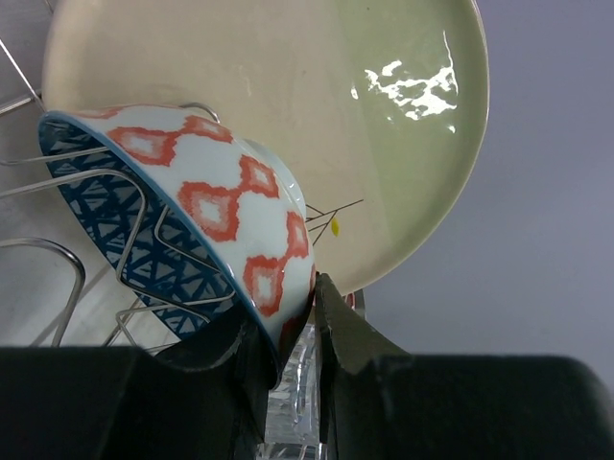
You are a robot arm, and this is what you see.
<question>Which object has the greater depth, the bowl at [230, 206] or the surface at [566, 122]?</question>
<answer>the surface at [566, 122]</answer>
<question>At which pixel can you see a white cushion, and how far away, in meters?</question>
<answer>white cushion not found</answer>
<question>Where in the image do you see the plates, and how far from the camera (in meters)?</question>
<answer>[288, 57], 0.163m</answer>
<question>Locate a rack and estimate the distance from the camera (meters).</question>
<answer>[65, 253], 0.184m</answer>
